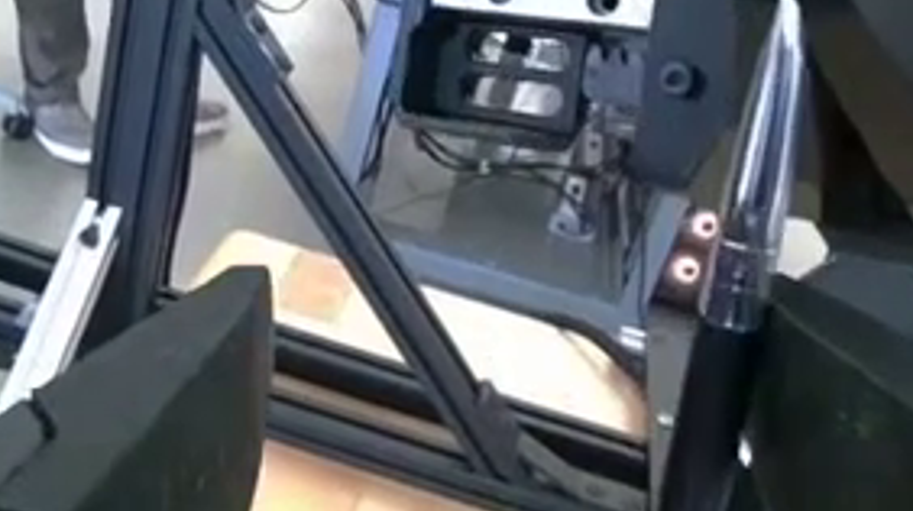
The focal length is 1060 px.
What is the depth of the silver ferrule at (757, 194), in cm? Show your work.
True span ≈ 3.0 cm
Opposite edges: (728, 329), (799, 7)
Span in the image = √((799 − 728)² + (329 − 7)²) = 330 px
Depth = focal length × true span ÷ span in the image = 1060 × 3.0 ÷ 330 = 9.6 cm
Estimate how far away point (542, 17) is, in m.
0.187
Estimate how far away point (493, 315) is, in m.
0.706
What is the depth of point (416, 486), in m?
0.549
